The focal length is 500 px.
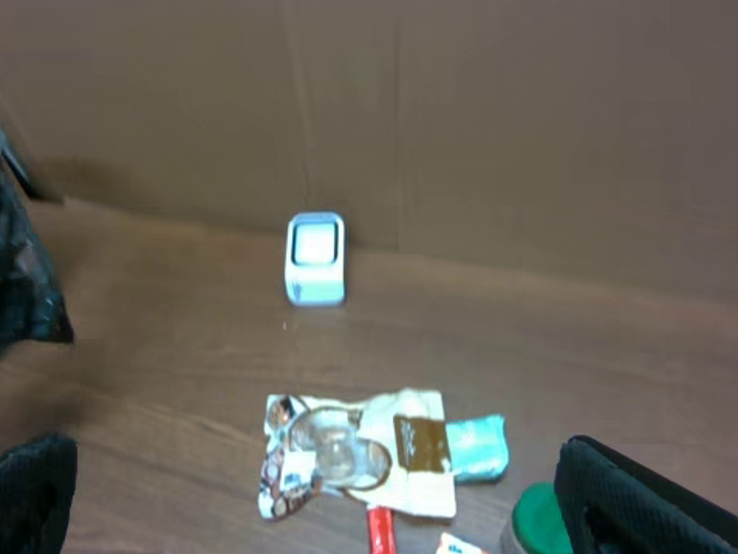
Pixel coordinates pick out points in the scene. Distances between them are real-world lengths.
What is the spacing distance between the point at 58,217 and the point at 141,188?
0.706 feet

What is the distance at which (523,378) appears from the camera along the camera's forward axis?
0.684m

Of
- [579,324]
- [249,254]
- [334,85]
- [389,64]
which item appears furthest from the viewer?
[249,254]

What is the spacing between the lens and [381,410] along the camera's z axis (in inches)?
24.74

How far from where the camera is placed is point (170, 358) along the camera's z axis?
2.388 feet

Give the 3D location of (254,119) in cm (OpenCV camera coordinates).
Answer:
(-17.7, -24.1, 75.5)

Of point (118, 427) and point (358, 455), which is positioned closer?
point (358, 455)

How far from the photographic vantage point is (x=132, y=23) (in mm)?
693

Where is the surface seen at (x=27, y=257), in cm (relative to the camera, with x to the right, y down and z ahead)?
(-39.4, -2.2, 53.9)

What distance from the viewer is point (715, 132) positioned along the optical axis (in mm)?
596

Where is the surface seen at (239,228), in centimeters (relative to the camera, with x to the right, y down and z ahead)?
(-24.8, -9.3, 93.5)

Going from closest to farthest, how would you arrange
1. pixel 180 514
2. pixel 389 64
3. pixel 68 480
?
pixel 68 480 → pixel 180 514 → pixel 389 64

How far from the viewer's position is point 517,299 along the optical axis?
0.779 meters

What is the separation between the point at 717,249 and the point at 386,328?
44.8cm

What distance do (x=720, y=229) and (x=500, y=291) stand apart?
28.2 cm

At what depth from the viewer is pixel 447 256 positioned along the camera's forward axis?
0.847 m

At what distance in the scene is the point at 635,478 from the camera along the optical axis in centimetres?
7.8

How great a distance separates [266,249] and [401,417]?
41.4cm

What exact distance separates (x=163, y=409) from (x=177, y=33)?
1.738 feet

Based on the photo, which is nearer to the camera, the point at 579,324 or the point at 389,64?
the point at 389,64

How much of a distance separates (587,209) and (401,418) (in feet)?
1.247

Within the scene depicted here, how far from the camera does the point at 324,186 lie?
2.668 feet

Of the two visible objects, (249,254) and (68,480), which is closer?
(68,480)
